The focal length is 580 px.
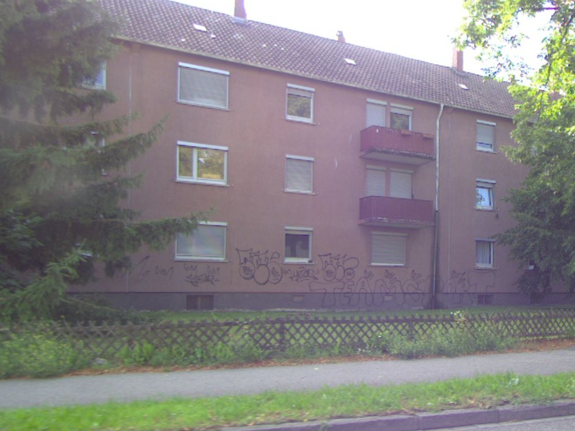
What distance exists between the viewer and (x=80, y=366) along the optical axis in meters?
8.98

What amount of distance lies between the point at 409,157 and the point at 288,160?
5.64 meters

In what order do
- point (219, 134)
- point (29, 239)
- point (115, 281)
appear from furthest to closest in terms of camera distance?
1. point (219, 134)
2. point (115, 281)
3. point (29, 239)

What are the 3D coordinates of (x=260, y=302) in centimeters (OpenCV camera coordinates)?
(-99, 326, 2295)

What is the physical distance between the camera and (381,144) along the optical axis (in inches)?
955

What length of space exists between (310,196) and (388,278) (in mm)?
4973

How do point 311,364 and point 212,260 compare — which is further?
point 212,260

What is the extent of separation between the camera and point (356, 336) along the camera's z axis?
10468 millimetres

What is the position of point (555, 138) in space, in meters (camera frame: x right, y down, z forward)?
(4.74, -1.34, 9.91)

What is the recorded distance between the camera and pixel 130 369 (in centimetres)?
884

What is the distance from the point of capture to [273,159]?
23.6m

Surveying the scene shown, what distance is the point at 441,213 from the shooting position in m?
26.6

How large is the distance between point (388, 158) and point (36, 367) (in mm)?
19314

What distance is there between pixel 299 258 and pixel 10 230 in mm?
13365

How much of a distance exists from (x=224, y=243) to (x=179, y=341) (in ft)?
42.9

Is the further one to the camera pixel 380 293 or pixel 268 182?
pixel 380 293

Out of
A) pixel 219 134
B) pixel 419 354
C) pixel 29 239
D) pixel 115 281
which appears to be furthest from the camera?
pixel 219 134

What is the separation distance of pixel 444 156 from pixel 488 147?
2.83 metres

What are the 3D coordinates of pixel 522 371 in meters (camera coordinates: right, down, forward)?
(3.24, 2.06, 7.57)

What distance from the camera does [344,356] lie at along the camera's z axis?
970cm

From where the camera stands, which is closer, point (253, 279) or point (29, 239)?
point (29, 239)

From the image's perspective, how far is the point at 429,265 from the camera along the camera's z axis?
26.0 metres

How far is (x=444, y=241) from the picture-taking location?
86.9 feet
